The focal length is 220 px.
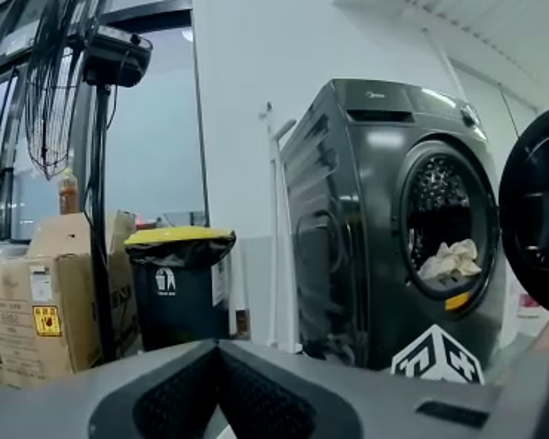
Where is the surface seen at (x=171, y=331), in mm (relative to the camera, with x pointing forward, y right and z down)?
(762, -391, 452)

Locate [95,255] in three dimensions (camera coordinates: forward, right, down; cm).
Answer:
(39.7, -39.9, 8.3)

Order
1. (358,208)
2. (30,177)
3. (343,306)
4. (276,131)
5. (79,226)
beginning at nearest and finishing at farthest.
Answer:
(358,208) → (343,306) → (276,131) → (79,226) → (30,177)

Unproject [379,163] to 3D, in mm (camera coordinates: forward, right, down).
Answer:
(493, 233, -121)

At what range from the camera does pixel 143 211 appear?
1.39 meters

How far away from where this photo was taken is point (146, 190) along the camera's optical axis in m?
1.40

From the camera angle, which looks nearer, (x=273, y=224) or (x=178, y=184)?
(x=273, y=224)

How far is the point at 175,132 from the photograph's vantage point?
1482mm

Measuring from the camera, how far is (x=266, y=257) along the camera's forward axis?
3.486 ft

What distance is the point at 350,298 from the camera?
53.5 cm

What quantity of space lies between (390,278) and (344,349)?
233 mm

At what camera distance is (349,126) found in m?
0.49

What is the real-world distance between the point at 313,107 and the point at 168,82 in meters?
1.53

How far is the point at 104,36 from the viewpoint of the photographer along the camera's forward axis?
37.9cm

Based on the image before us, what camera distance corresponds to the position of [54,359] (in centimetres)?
39.6

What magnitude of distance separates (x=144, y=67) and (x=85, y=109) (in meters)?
1.41

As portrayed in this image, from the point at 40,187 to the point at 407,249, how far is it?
2246 mm

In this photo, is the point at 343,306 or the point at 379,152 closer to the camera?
the point at 379,152

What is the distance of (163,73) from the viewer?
1524 mm

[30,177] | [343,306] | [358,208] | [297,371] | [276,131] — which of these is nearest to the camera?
[297,371]

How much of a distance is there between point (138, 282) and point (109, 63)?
77.6cm

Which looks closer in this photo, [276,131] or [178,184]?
[276,131]

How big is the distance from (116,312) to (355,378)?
1057mm
